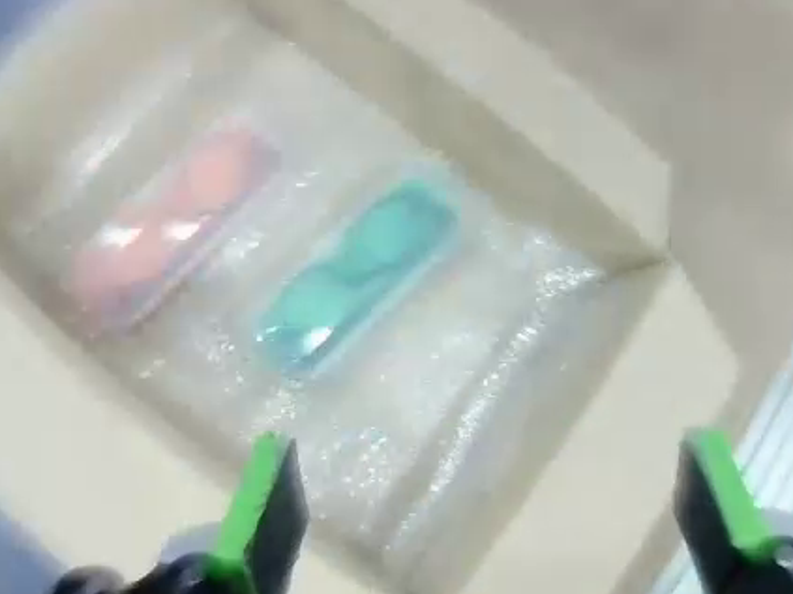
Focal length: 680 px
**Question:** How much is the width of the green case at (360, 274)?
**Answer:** Approx. 0.047 m

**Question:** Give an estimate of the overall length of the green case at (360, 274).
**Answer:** Approx. 0.157 m

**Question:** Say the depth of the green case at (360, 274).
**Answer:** Approx. 0.453 m

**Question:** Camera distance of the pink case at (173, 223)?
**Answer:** Approx. 0.427 m

